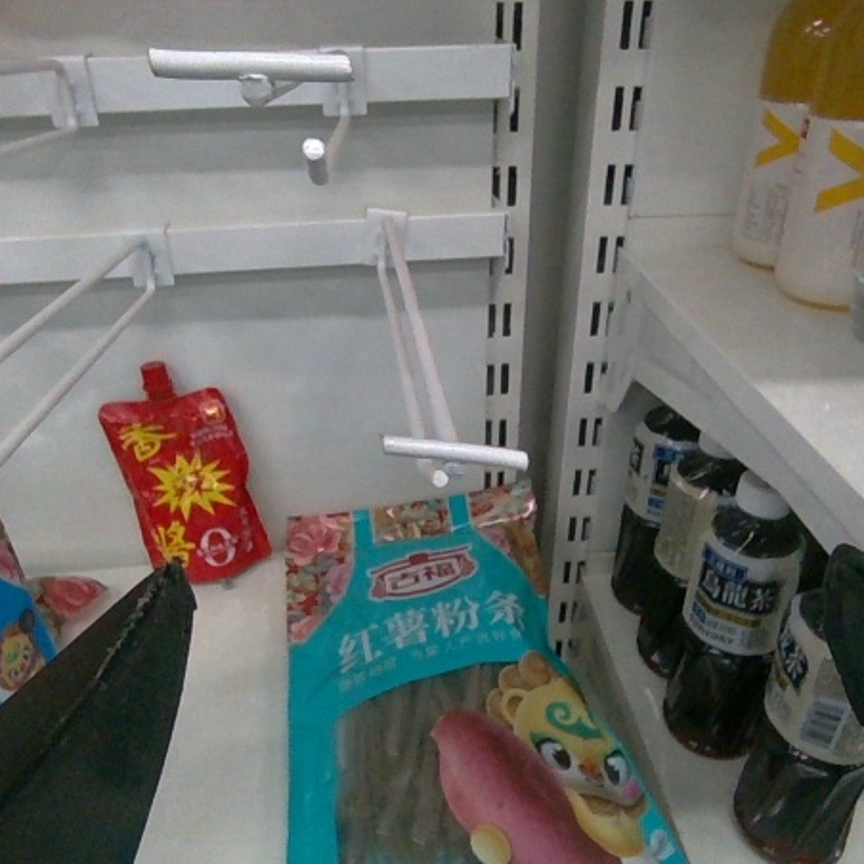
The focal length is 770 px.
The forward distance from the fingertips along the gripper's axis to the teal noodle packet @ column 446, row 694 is 23.0cm.
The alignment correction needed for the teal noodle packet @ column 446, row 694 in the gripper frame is 0.2cm left and 29.0cm down.
